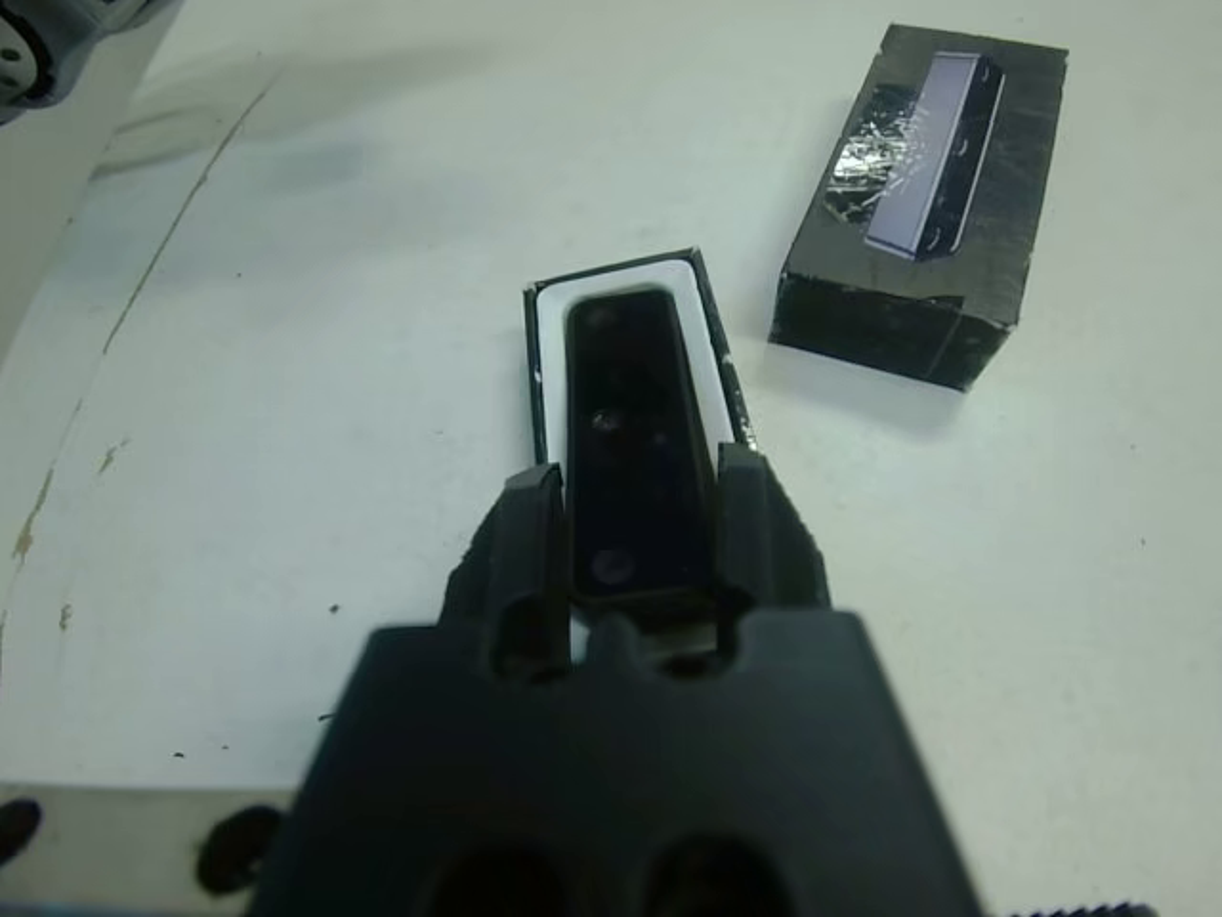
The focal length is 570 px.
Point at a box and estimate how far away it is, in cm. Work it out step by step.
Position in the image: (909, 256)
Edge pixels: (821, 181), (1036, 225)
Span in pixels = √((1036 − 821)² + (225 − 181)²) = 219 px
Physical span ≈ 5.3 cm
Distance from the camera = focal length × physical span / span in pixels = 570 × 5.3 / 219 = 13.8 cm
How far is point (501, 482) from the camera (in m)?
0.153
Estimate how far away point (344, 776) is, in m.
0.049
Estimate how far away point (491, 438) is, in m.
0.159
